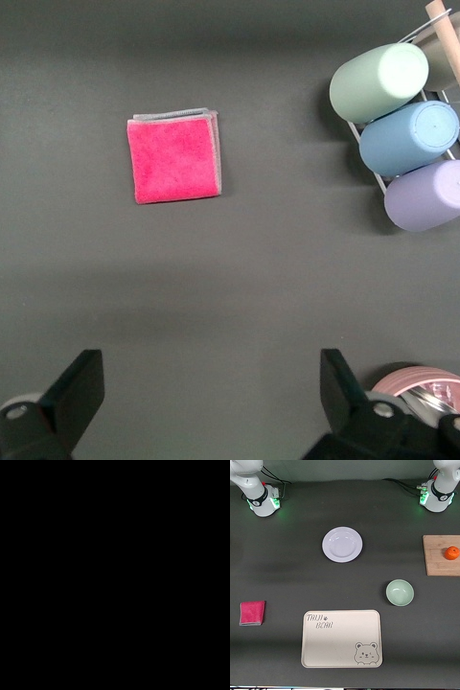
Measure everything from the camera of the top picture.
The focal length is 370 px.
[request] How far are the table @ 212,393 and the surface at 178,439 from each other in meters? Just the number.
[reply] 0.099
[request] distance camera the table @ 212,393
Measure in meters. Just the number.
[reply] 0.582
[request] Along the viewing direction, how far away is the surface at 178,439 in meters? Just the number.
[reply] 0.594
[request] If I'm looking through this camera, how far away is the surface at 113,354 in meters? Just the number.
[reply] 0.572
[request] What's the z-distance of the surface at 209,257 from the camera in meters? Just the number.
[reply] 0.547
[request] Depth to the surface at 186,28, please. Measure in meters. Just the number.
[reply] 0.496
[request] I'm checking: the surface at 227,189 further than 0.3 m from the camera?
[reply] yep
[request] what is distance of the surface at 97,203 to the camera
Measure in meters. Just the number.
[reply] 0.535
